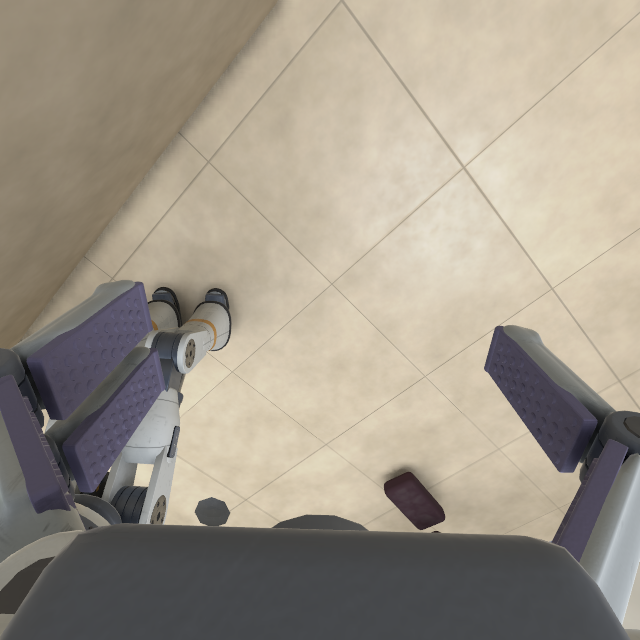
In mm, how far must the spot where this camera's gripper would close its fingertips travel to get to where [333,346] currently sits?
1152

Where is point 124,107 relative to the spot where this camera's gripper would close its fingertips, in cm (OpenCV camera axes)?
(-34.3, -38.1, 50.7)

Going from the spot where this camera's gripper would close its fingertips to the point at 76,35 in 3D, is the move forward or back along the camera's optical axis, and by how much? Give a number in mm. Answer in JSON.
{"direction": "forward", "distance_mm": 291}

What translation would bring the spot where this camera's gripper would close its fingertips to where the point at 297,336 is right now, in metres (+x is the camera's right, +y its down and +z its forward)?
(-0.079, 0.049, 1.131)

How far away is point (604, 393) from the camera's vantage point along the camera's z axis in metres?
1.356

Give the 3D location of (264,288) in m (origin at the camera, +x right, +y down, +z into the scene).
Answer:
(-0.180, -0.102, 1.184)

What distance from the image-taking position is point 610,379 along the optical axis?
132.7cm

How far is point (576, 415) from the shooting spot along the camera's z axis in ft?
0.289

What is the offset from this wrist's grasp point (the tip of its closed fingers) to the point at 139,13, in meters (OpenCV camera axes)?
(-0.240, -0.415, 0.351)

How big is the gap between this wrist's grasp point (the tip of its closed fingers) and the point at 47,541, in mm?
96

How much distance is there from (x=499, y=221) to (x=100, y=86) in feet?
3.312

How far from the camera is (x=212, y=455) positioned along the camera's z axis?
1533 millimetres

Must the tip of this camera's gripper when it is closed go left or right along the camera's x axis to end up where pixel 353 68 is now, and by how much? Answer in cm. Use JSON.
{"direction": "right", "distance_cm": 8.3}

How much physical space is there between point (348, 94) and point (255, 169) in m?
0.310

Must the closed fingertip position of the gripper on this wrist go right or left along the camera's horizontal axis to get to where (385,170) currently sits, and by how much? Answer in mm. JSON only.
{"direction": "right", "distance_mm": 182}

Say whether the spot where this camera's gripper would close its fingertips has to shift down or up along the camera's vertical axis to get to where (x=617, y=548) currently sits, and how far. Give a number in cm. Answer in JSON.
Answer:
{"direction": "down", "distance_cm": 3.0}

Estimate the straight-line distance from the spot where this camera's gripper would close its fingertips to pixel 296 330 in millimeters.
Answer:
1124

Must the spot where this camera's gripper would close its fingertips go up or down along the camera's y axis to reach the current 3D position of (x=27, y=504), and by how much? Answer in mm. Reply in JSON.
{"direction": "down", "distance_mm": 18}

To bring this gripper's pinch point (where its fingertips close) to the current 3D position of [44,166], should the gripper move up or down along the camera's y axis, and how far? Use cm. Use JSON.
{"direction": "up", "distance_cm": 25.0}

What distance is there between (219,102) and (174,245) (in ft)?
1.386
